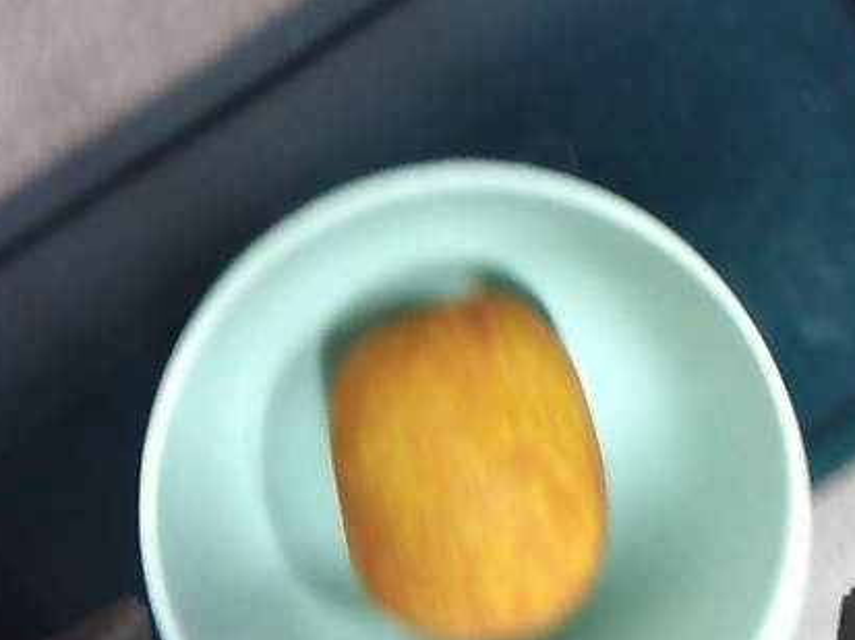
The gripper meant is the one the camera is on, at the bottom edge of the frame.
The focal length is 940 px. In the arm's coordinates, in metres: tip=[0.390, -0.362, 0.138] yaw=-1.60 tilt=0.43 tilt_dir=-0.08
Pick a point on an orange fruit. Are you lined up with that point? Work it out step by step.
Orange fruit: at (470, 471)
Spot straight below the gripper: (497, 567)
Error right in the picture ≈ -0.006 m
Error up in the picture ≈ 0.020 m
Picture right, in the arm's axes = (cos(yaw), sin(yaw)) = (cos(-1.60), sin(-1.60)) = (-0.029, -1.000)
Picture up, in the arm's axes = (-sin(yaw), cos(yaw)) = (1.000, -0.029)
Move = error right · picture right + error up · picture up = -0.006 · (-0.029, -1.000) + 0.020 · (1.000, -0.029) = (0.020, 0.005) m
Target = tip + move = (0.390, -0.362) + (0.020, 0.005) = (0.410, -0.357) m
Length of the move = √(0.020² + 0.005²) = 0.021 m
Lined up (within 0.02 m)? 0.021 ≥ 0.02, so no
